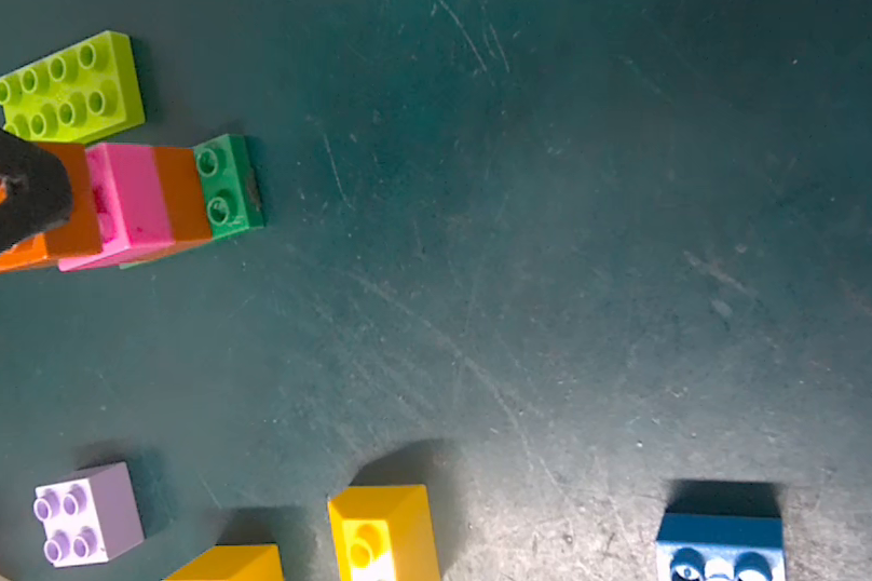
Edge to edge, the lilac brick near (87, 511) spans 37 millimetres.
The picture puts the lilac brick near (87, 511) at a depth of 286 millimetres.
